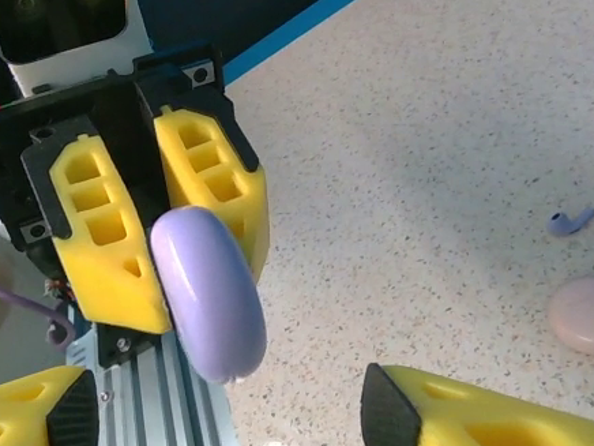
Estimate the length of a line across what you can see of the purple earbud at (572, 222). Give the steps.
Physical size ≈ 2.9 cm
Edge pixels: (548, 226), (590, 220)
Size in pixels = √((590 − 548)² + (226 − 220)²) = 42 px
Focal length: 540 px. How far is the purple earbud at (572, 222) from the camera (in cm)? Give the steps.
Distance from the camera = focal length × physical size ÷ size in pixels = 540 × 2.9 ÷ 42 = 37.3 cm
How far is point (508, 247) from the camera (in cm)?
38.8
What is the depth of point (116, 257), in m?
0.149
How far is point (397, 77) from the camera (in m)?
0.570
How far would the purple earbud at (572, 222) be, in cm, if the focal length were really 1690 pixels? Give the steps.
Distance from the camera = focal length × physical size ÷ size in pixels = 1690 × 2.9 ÷ 42 = 116.7 cm
